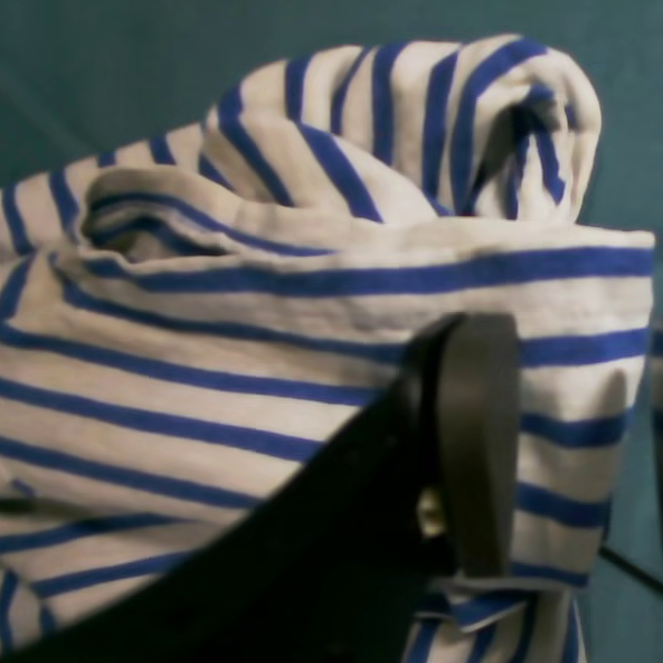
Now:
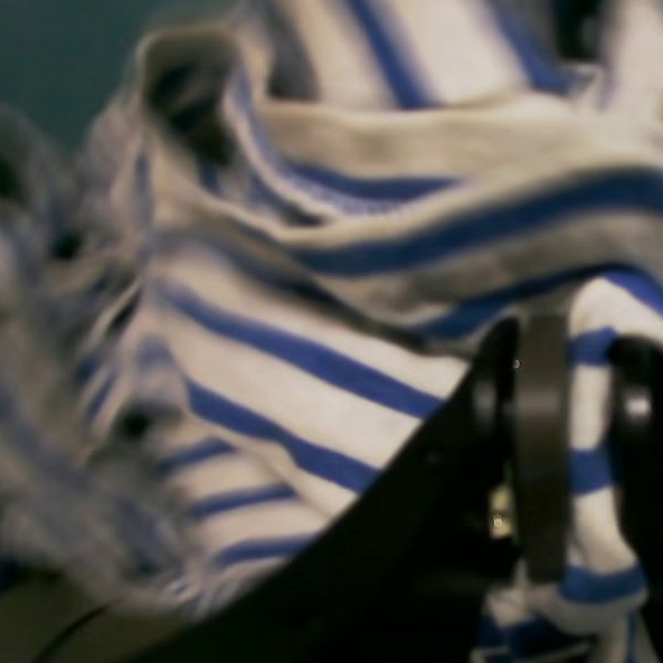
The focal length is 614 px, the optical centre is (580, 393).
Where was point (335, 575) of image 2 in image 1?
on the gripper
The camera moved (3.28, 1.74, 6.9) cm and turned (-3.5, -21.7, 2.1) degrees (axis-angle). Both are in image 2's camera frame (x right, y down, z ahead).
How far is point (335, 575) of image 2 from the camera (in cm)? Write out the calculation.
Same point in image 1: it moves with the camera, so can't triangulate
Estimated depth ≈ 6.2 cm
